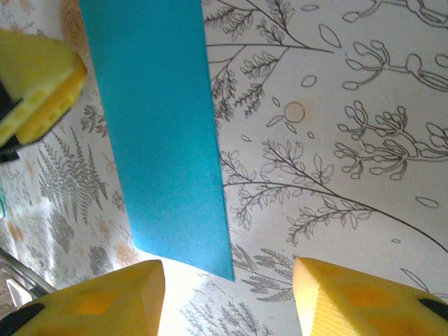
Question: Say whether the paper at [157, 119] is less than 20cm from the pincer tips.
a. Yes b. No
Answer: a

